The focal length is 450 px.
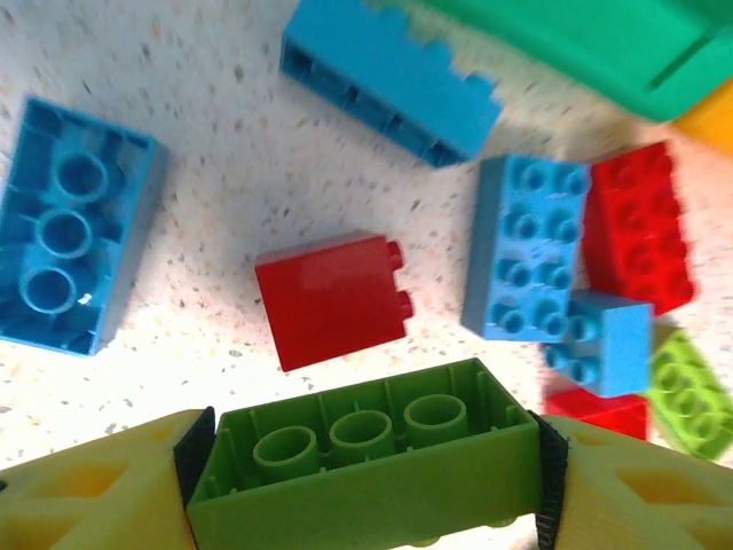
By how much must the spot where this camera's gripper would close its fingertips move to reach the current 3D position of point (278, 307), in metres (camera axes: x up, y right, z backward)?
(0.025, -0.026, -0.031)

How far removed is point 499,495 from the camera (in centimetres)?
8.1

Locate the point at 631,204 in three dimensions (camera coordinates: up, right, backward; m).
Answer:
(0.025, 0.095, -0.159)

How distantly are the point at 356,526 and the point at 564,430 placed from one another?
41 millimetres

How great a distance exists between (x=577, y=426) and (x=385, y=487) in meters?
0.037

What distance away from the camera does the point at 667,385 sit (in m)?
0.187

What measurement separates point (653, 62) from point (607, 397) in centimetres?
10.9

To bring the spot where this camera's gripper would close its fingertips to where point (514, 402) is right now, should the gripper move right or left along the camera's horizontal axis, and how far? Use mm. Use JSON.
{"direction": "right", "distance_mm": 28}

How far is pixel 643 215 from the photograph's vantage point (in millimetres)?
158

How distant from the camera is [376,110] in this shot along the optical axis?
14.3 centimetres

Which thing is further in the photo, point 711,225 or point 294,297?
point 711,225

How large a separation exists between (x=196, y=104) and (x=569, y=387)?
17.9 cm

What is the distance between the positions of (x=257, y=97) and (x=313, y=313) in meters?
0.074

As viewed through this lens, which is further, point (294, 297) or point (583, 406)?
point (583, 406)

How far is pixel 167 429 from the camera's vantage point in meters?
0.081

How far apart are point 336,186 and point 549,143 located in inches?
3.30

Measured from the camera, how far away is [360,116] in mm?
150

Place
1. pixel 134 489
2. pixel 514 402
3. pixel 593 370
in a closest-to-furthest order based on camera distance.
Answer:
1. pixel 134 489
2. pixel 514 402
3. pixel 593 370

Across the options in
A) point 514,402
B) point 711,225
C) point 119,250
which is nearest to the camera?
point 514,402

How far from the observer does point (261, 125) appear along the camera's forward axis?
0.146 meters

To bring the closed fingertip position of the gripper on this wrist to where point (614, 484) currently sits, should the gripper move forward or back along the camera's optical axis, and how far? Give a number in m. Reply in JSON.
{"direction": "back", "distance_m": 0.031}

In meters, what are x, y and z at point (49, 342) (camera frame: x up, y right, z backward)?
(-0.019, -0.087, -0.121)

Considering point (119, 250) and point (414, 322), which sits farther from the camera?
point (414, 322)

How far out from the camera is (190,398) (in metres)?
0.153

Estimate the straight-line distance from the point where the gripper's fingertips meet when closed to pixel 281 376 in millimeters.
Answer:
73

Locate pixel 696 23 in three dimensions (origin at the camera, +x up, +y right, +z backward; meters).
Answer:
(0.072, 0.094, -0.126)

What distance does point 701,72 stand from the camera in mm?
133
